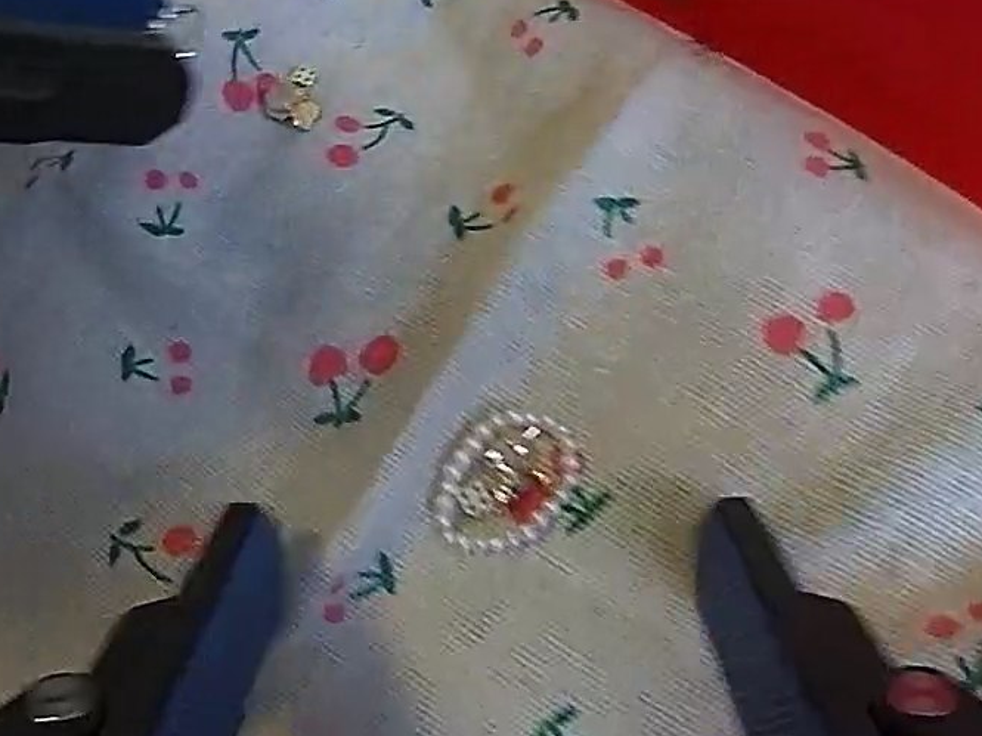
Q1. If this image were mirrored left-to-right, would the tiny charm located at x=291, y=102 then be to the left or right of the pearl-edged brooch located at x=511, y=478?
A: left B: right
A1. B

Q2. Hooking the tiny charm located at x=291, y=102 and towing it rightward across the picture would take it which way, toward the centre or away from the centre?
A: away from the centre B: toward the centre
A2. B

